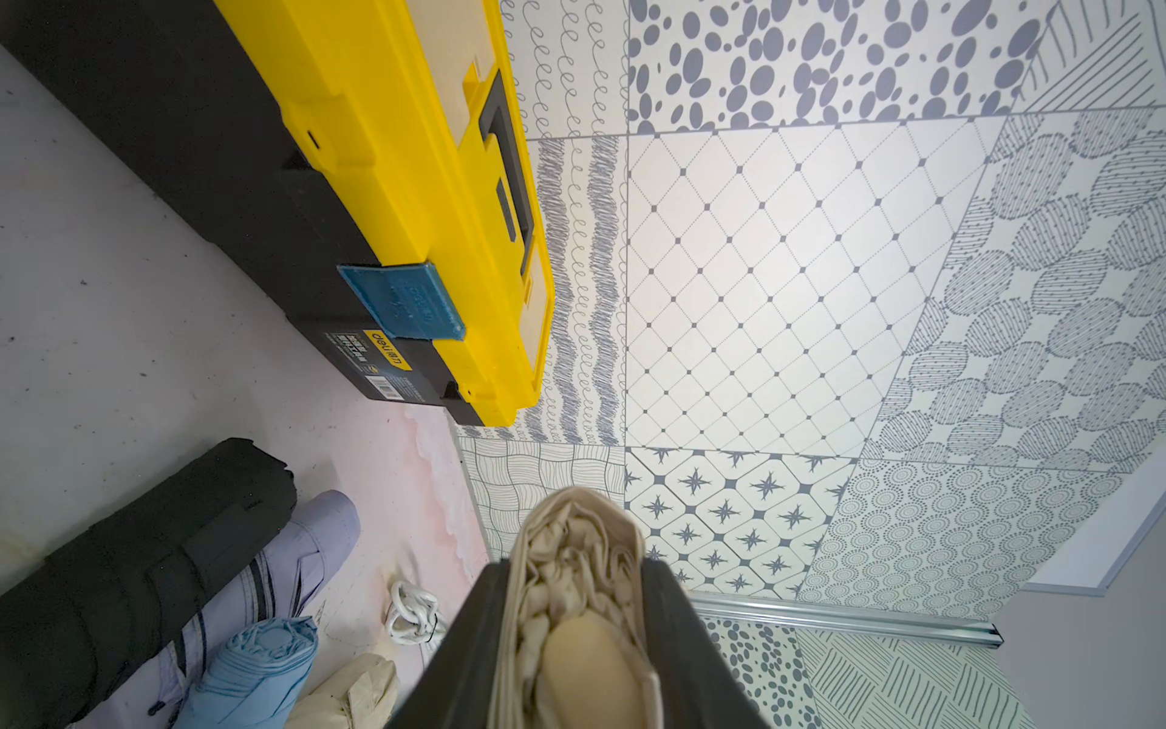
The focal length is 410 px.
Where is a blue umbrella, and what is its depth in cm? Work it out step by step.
Location: (249, 687)
Edge pixels: (214, 659), (296, 700)
Size in pixels = √((296 − 214)² + (700 − 659)²) = 92 px
Real size ≈ 5.0 cm
Distance from the camera = focal length × real size ÷ size in pixels = 410 × 5.0 ÷ 92 = 22.3 cm
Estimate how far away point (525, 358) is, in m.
0.349
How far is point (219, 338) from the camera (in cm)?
27.2
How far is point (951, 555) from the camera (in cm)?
68.2
